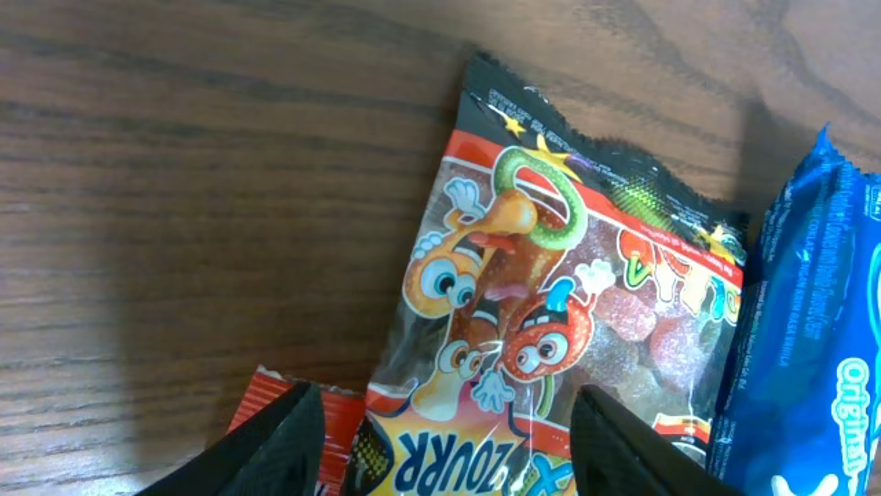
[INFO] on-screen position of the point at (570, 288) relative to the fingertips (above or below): above
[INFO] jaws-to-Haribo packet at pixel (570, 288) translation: 3.3 centimeters right / 1.2 centimeters up / 2.8 centimeters forward
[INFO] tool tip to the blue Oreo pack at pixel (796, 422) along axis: 2.4 centimeters
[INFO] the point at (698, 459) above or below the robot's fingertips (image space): below
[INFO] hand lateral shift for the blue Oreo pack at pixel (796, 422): 10.4 centimeters right
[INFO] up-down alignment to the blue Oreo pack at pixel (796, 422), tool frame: 3.1 centimeters down
